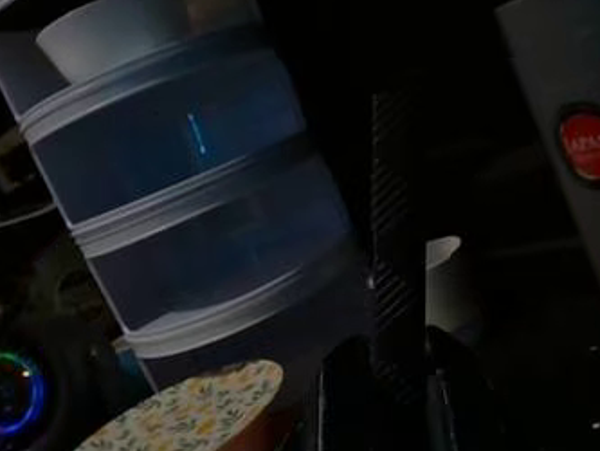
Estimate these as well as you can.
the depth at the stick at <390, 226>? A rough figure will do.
Depth: 9 cm.
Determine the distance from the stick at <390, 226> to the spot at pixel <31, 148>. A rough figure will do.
Just about 58 cm.
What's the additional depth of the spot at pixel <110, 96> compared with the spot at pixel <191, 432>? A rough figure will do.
8 cm farther.
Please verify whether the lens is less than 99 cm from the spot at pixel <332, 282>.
Yes.
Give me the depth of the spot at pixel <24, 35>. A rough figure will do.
That's 61 cm.
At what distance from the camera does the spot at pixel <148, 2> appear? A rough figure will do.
58 cm.
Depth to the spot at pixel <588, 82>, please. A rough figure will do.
That's 34 cm.
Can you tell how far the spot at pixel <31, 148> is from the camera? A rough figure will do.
Somewhere near 62 cm.
